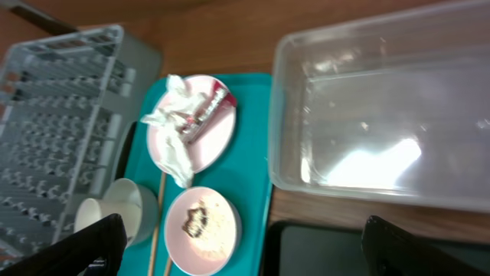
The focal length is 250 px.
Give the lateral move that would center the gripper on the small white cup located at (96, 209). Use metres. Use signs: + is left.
+0.236
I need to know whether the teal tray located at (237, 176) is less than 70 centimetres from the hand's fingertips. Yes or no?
Yes
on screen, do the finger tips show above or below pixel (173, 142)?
Below
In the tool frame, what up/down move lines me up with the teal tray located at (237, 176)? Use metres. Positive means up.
-0.153
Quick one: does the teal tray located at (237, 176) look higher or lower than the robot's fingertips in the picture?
Higher
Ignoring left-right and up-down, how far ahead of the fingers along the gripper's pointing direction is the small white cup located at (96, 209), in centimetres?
23.7
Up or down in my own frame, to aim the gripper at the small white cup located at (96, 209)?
down
